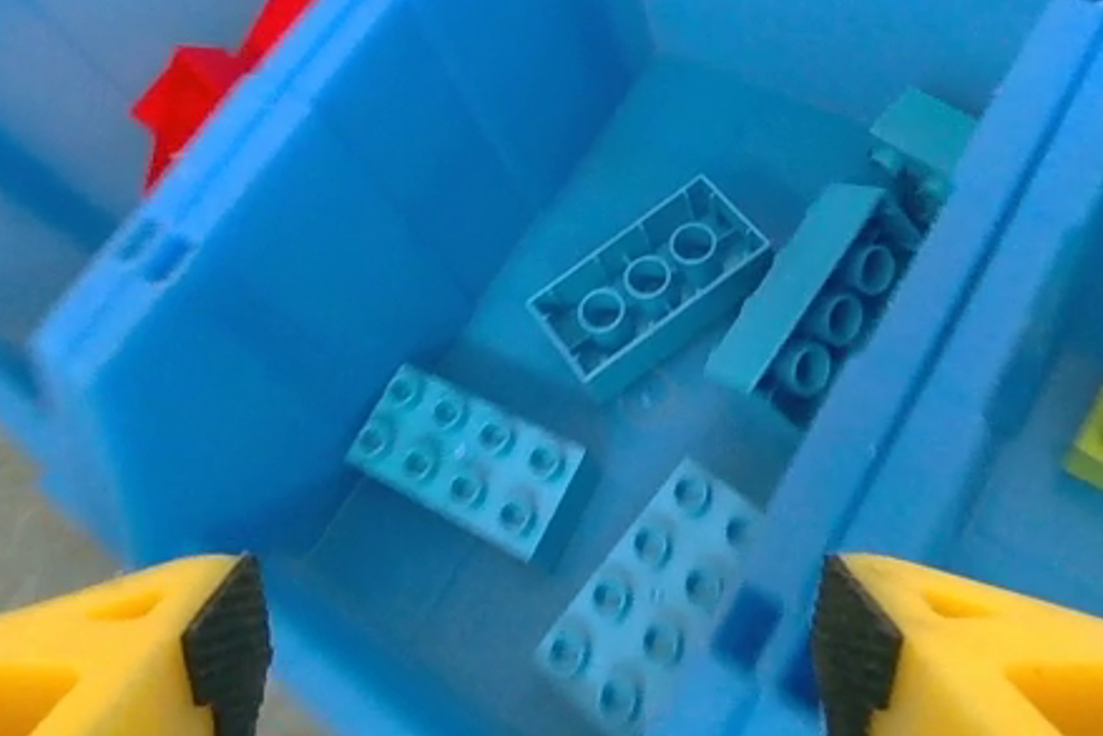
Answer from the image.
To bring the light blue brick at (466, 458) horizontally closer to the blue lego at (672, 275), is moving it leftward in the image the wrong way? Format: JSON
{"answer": "yes"}
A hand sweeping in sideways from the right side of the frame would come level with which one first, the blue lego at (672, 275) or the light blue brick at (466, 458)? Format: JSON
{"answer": "the blue lego"}
